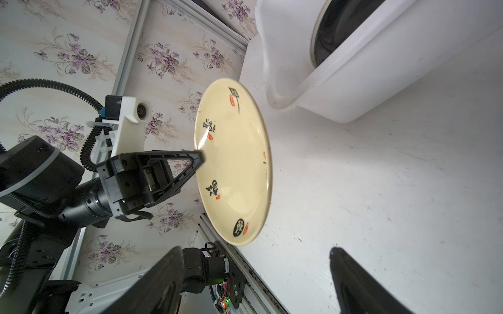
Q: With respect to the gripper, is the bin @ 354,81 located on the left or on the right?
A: Right
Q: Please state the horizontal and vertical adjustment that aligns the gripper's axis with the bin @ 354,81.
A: Right by 11.8 cm and up by 6.8 cm
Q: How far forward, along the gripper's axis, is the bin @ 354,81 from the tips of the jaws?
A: 15.6 cm
